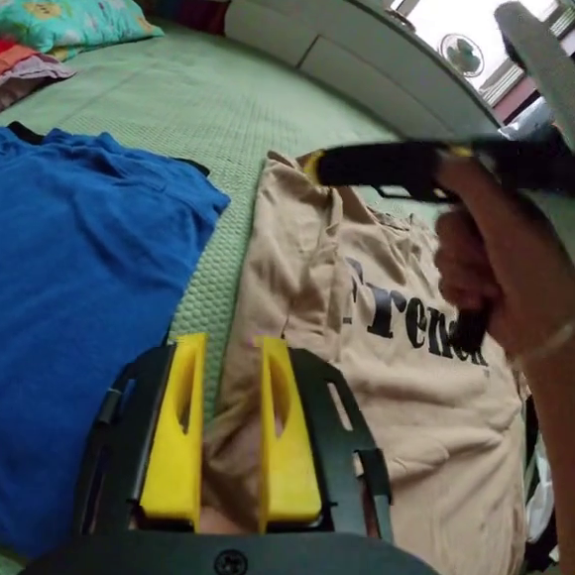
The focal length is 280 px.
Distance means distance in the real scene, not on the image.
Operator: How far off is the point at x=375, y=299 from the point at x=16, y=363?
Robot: Measured in 3D, the distance from the point at x=16, y=363 to the point at x=375, y=299 is 311 mm.
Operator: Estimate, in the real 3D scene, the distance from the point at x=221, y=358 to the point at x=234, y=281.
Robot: As the crow flies, the point at x=221, y=358 to the point at x=234, y=281 is 65 mm.
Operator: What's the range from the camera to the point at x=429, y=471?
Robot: From the viewpoint of this photo, the point at x=429, y=471 is 228 mm away.
